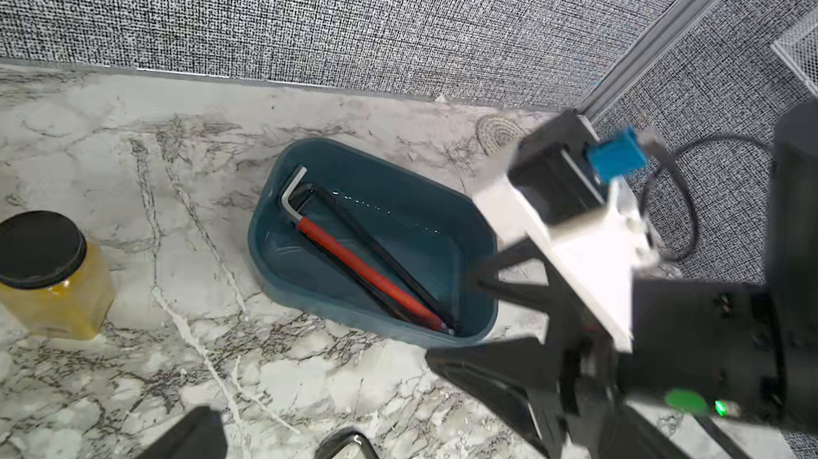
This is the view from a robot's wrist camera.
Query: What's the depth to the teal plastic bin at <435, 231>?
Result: 47.9 cm
